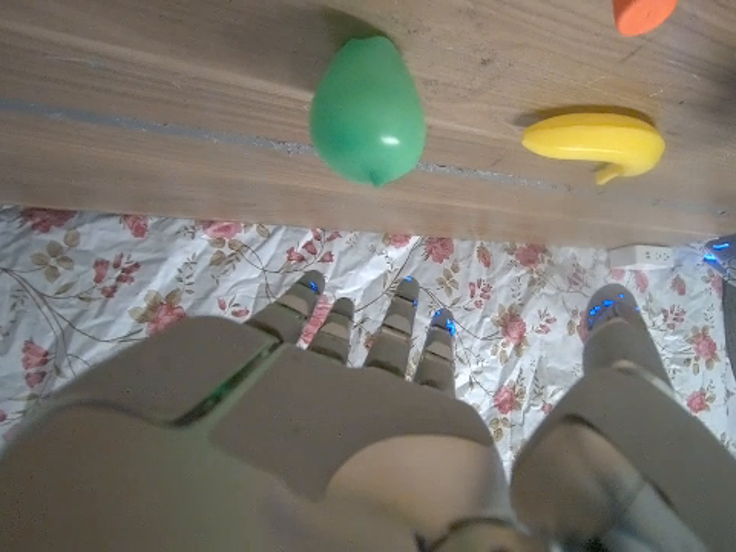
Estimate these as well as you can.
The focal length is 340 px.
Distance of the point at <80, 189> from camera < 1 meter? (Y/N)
Y.
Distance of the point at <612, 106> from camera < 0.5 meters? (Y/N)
Y.
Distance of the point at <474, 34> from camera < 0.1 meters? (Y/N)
N.
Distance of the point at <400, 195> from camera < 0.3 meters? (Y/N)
N.
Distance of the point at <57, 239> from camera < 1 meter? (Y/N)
Y.
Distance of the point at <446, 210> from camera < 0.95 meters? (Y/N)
Y.
